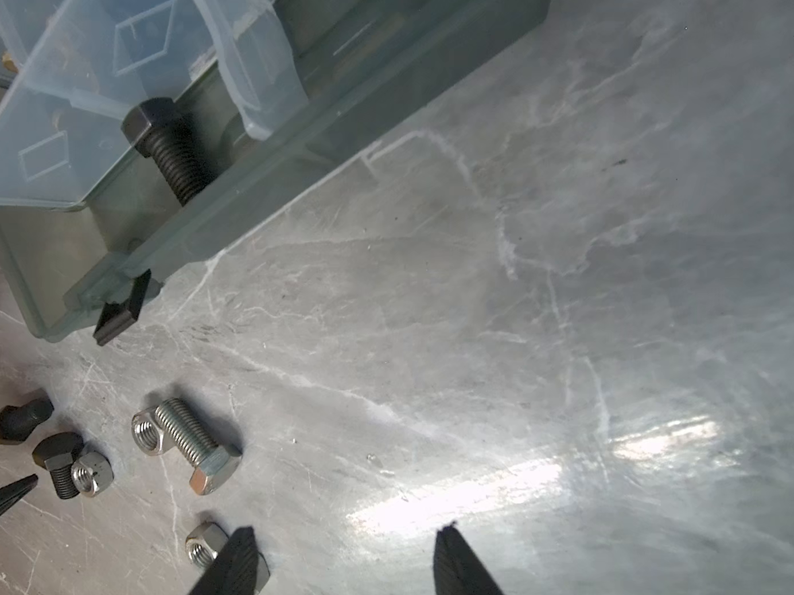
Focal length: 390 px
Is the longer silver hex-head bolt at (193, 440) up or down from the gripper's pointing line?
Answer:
down
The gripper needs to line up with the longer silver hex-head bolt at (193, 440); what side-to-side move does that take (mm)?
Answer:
81 mm to the left
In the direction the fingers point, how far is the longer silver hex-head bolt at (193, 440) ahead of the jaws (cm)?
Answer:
9.3 cm
